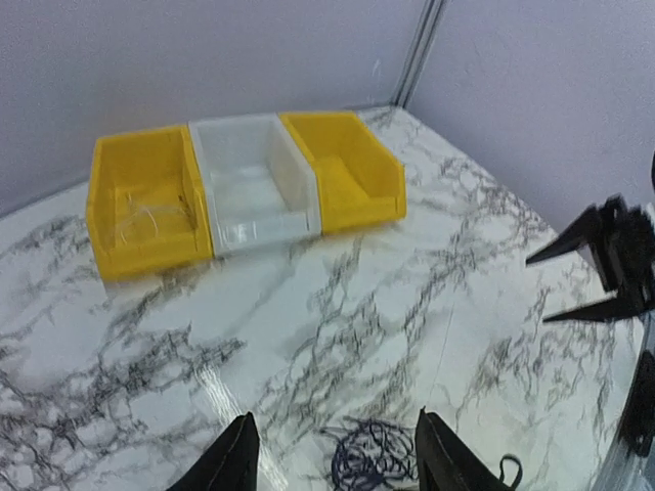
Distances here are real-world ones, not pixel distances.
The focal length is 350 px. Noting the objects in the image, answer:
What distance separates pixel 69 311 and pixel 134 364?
0.325 feet

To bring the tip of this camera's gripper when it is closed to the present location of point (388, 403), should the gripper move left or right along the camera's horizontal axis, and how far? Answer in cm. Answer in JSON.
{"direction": "right", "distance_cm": 5.0}

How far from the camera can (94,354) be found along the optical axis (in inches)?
10.29

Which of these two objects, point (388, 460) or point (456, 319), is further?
point (456, 319)

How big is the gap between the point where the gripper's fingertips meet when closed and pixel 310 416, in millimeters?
206

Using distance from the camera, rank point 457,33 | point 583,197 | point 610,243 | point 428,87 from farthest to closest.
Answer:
1. point 428,87
2. point 457,33
3. point 583,197
4. point 610,243

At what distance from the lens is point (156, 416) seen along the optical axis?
0.244 m

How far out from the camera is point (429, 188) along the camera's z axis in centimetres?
53.6

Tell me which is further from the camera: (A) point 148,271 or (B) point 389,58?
(B) point 389,58

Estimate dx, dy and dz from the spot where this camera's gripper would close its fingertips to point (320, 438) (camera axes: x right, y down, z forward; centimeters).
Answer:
(-1.2, 10.6, 17.4)

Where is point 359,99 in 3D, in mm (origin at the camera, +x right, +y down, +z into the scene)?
(56, -329, 694)

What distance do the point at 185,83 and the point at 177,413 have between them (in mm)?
427

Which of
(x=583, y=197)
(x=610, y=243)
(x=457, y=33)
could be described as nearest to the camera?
(x=610, y=243)

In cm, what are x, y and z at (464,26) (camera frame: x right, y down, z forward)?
(26.9, -46.7, 57.4)

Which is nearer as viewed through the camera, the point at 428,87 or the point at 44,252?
the point at 44,252

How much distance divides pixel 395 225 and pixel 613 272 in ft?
0.928

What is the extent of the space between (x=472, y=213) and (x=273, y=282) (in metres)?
0.341

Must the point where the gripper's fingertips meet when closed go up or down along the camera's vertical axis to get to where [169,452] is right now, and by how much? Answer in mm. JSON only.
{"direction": "down", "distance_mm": 111}

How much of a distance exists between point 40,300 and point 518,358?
0.545m

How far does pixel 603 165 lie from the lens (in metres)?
0.478

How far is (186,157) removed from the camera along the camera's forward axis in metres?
0.346

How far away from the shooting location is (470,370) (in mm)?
338

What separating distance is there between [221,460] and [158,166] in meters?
0.425

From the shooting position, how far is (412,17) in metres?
0.597

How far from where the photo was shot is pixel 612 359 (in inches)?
15.11

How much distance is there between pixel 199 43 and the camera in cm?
39.4

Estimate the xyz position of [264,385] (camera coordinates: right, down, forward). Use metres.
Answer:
(-0.062, 0.118, 0.288)
